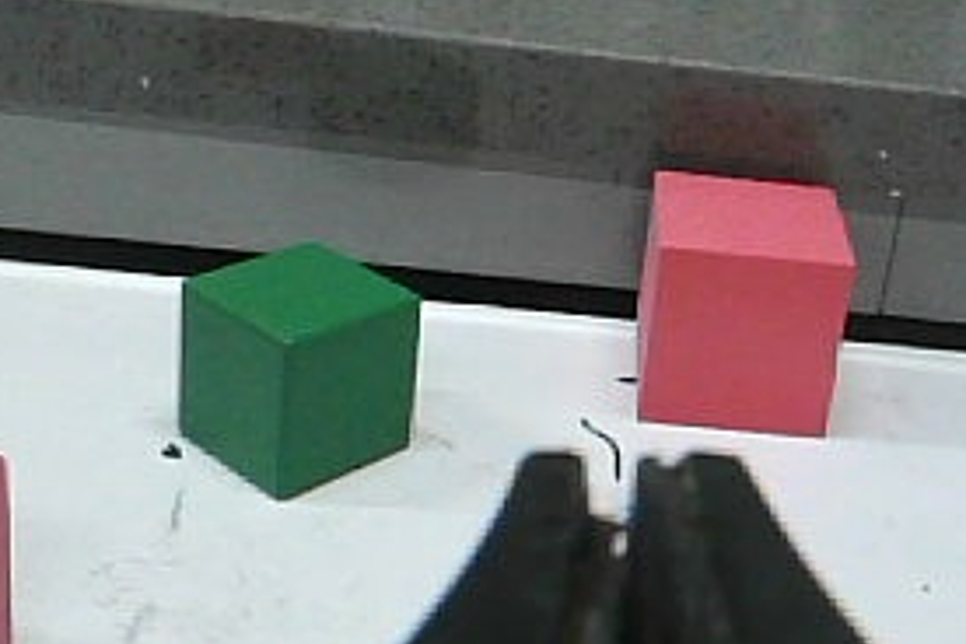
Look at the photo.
Teleop here, how wide is the green cube at <302, 341> so I can set the jaws? A rough figure will do.
Answer: ~63 millimeters.
What's the distance to the green cube at <302, 341> from the camera position? A rough figure will do.
Answer: ~449 millimeters.
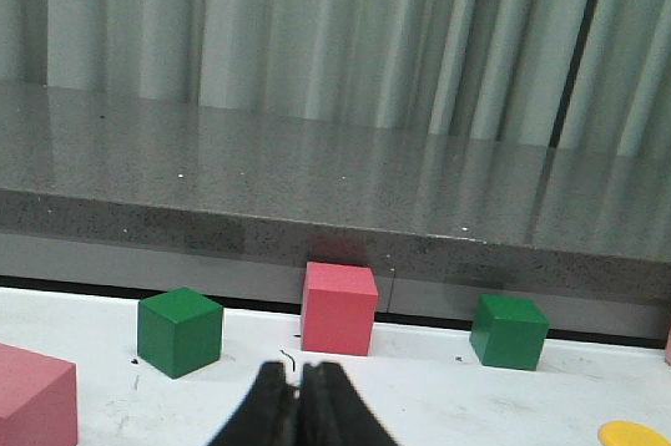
What's the distance to the green cube at <180, 324> from the camera position? A rough figure will do.
Answer: ~449 millimeters.
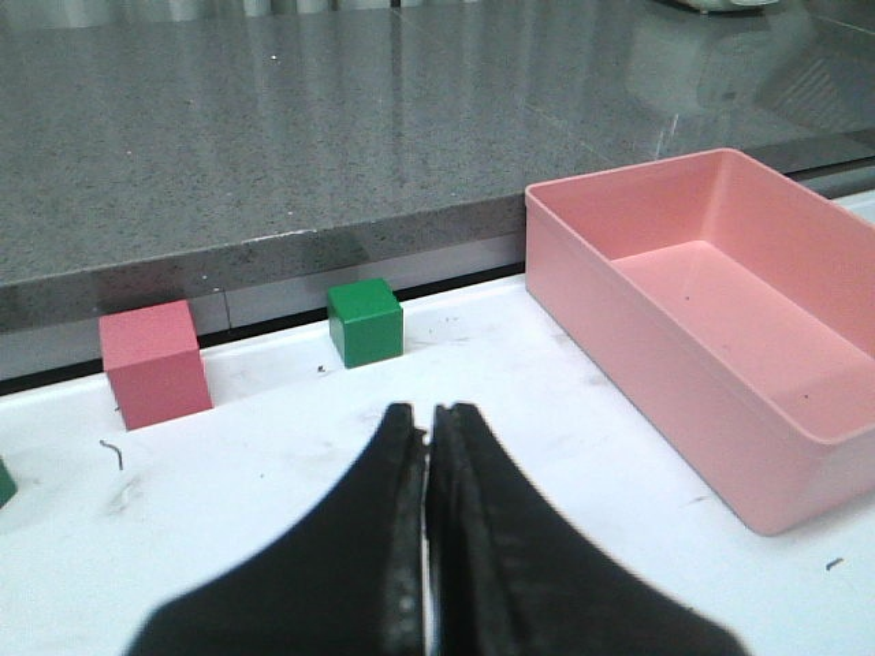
What's the distance to the pink bin at <712, 283> from the camera position? A rough figure will do.
Answer: ~644 millimeters.
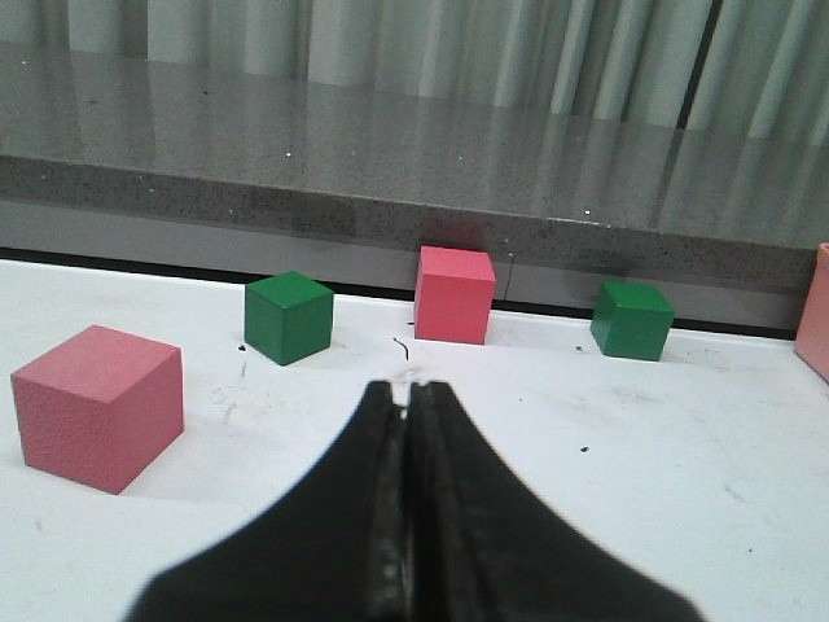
What's the distance to the pink cube at <99, 404> from the camera position? A rough figure will do.
Answer: ~314 millimeters.
